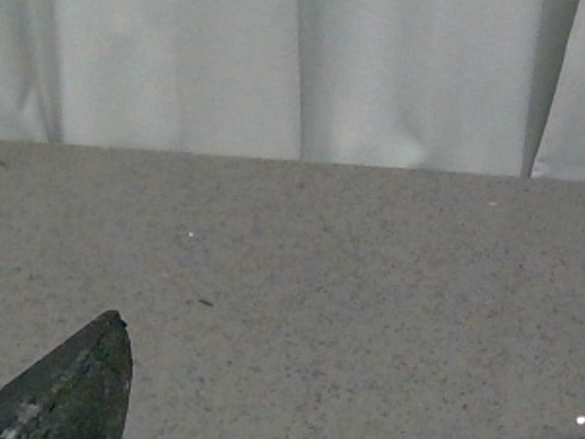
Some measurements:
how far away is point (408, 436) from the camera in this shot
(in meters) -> Maybe 0.429 meters.
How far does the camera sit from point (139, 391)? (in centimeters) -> Depth: 45.9 centimeters.
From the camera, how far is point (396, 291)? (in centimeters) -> 52.9 centimeters or so.
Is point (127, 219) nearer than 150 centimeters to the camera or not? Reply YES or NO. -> YES
